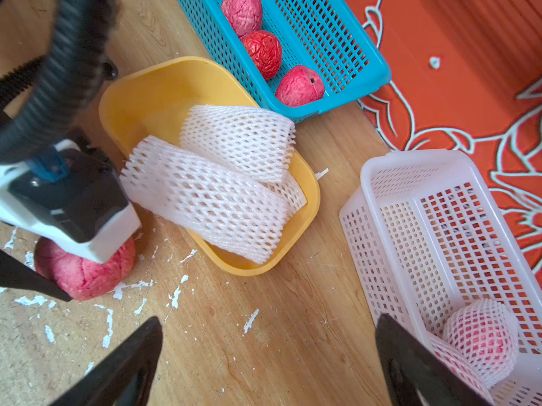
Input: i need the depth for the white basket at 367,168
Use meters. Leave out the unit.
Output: 0.280
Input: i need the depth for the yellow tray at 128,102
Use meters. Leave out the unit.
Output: 0.257
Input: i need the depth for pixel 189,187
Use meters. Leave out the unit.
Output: 0.201
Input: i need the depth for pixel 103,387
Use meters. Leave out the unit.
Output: 0.065
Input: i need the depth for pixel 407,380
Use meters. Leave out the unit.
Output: 0.080
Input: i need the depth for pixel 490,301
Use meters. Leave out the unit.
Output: 0.358
